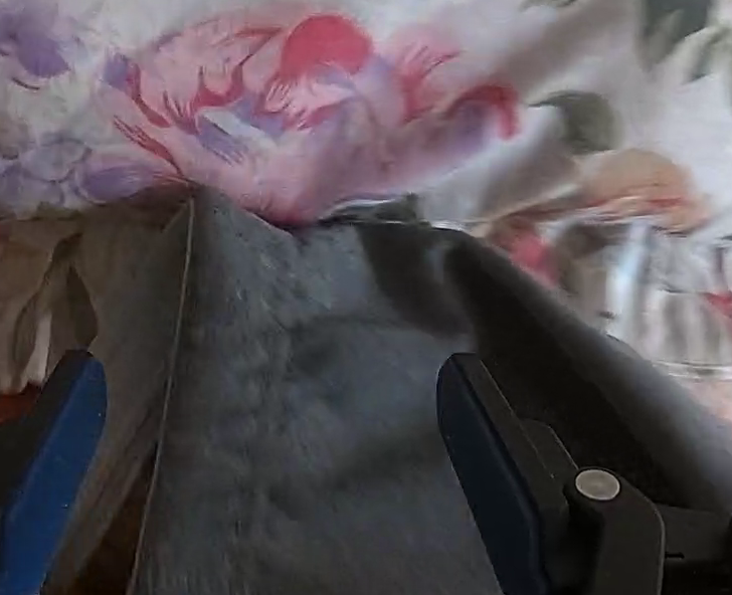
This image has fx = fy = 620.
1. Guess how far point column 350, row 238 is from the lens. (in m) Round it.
Roughly 0.18 metres from the viewpoint.
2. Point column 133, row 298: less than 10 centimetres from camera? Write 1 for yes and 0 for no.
0
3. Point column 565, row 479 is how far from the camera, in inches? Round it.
Its depth is about 3 inches.
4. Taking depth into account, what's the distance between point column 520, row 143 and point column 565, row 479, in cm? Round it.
My estimate is 11 centimetres.
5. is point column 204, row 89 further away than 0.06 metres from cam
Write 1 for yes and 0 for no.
1
